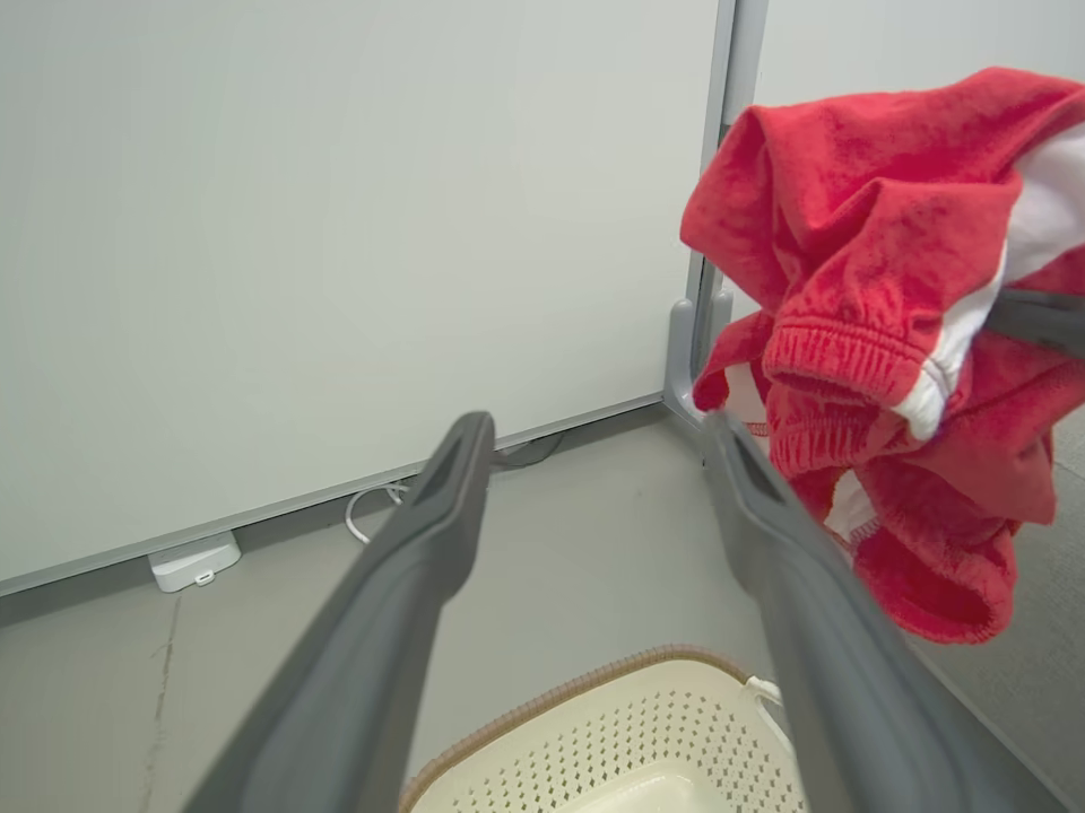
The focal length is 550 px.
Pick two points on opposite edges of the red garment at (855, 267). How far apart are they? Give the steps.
Real size: about 12.3 cm
Edges: (705, 171), (1074, 407)
Size in pixels = sqrt((1074 - 705)^2 + (407 - 171)^2) = 438 px
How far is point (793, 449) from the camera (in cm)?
16.7
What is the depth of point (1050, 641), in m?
0.371
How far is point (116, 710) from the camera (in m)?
0.529
